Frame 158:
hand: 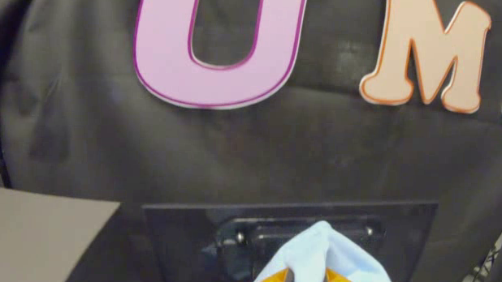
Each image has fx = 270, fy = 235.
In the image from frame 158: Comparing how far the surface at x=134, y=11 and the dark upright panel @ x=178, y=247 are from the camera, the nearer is the dark upright panel @ x=178, y=247.
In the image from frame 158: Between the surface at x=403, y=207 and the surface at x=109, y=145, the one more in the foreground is the surface at x=403, y=207.
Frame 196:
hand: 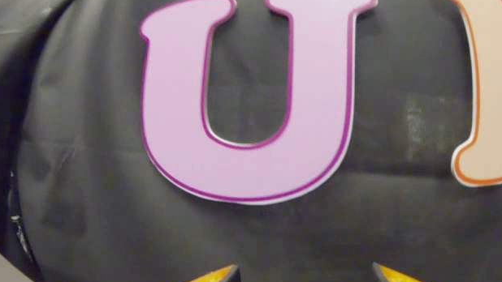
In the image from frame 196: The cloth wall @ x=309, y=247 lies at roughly 28.8 cm from the camera.
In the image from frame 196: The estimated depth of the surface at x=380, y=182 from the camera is 26.1 cm.
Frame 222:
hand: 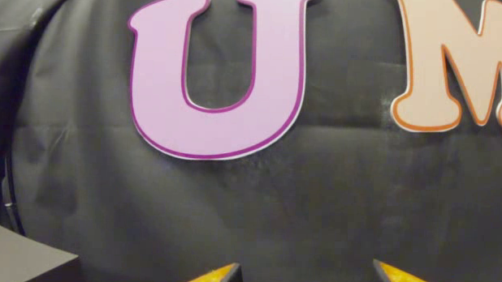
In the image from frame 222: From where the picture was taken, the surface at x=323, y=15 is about 25.2 cm away.
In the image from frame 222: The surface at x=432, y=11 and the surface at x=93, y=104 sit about 44.9 cm from each other.
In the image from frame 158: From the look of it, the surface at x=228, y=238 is 26.5 cm from the camera.
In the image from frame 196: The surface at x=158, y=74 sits 34.4 cm from the camera.
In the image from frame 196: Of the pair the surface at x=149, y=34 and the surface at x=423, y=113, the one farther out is the surface at x=149, y=34.
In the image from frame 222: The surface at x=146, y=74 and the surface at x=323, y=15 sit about 21.6 cm from each other.
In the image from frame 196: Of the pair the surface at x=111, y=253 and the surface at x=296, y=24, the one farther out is the surface at x=111, y=253.
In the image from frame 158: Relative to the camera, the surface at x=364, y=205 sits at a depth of 26.0 cm.
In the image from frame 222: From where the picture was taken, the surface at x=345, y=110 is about 25.1 cm away.
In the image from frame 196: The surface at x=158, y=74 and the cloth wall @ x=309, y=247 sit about 32.3 cm from each other.
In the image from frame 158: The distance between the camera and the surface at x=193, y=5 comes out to 37.3 cm.
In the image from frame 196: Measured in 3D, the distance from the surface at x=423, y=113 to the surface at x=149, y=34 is 38.9 cm.
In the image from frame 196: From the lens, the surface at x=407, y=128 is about 24.9 cm away.
